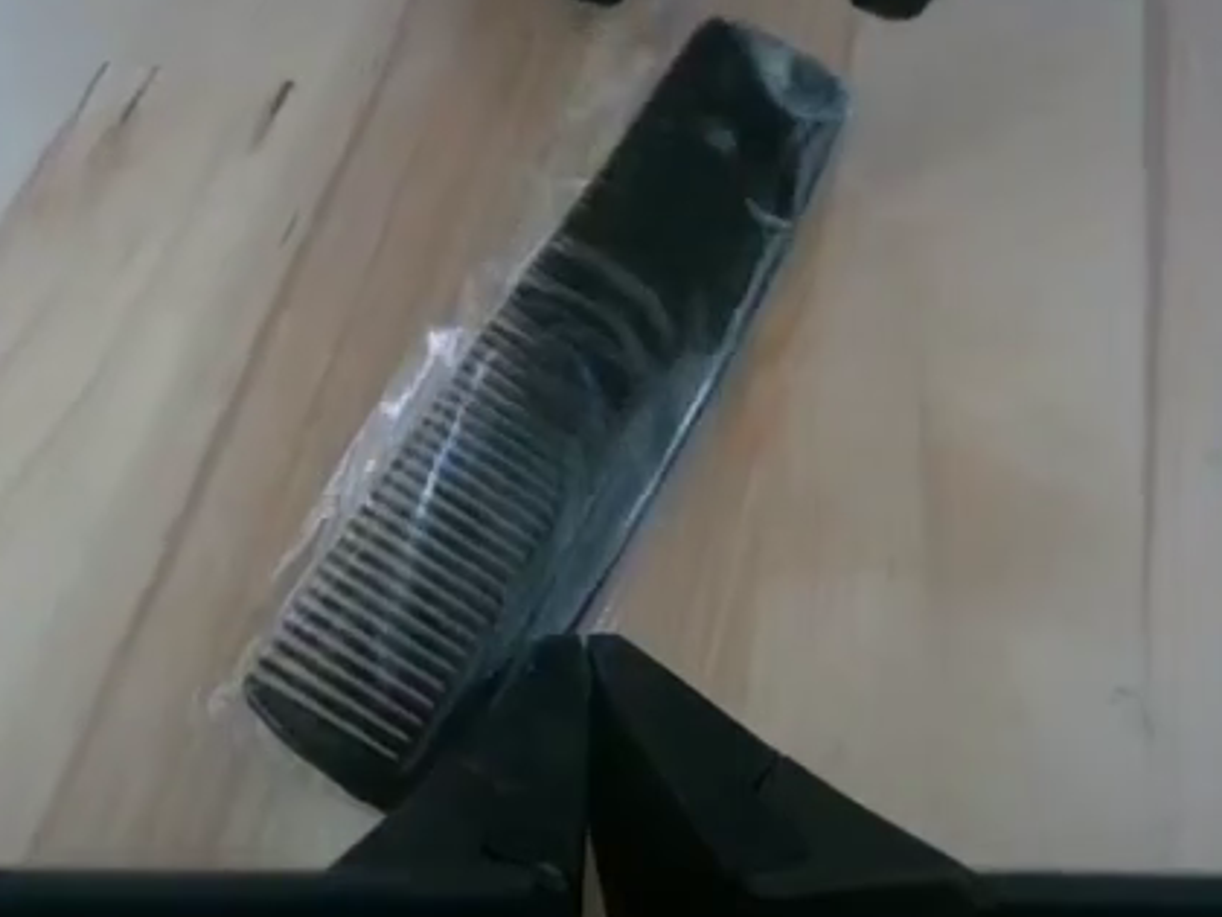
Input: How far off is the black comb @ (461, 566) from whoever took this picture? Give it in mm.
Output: That's 109 mm.
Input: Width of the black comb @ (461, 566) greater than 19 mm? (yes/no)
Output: yes
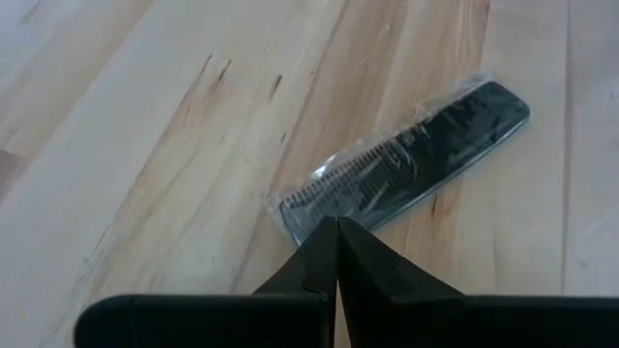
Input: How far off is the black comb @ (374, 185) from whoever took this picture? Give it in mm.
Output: That's 130 mm.
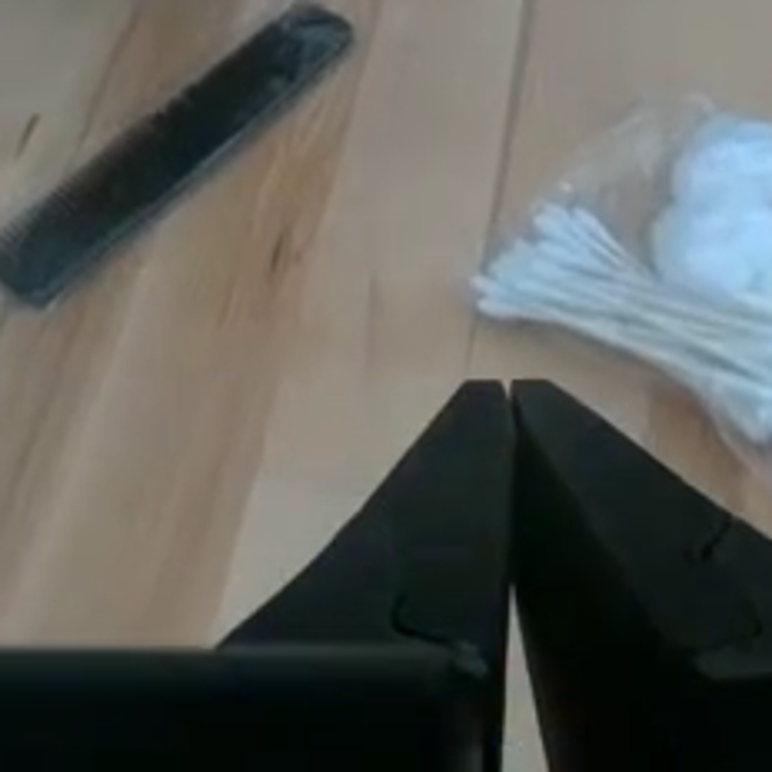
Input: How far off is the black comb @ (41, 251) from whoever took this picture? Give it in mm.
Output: That's 285 mm.
